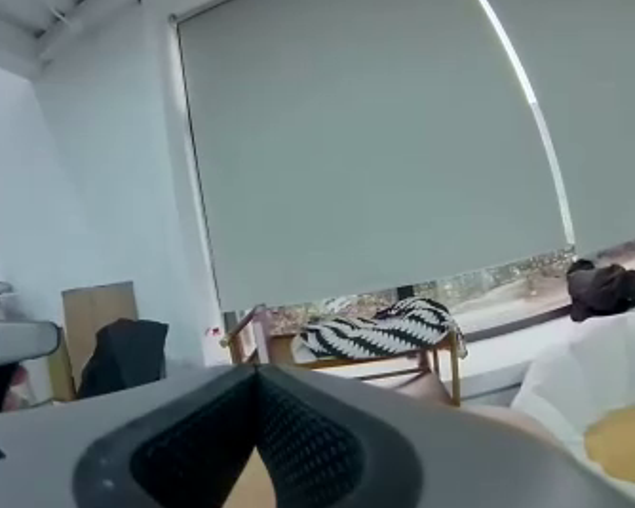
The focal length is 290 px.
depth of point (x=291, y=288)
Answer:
136.9 centimeters
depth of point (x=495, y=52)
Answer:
115.6 centimeters
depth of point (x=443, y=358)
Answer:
130.6 centimeters
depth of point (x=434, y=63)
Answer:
120.1 centimeters
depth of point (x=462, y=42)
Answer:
117.1 centimeters
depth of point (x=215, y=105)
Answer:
134.3 centimeters
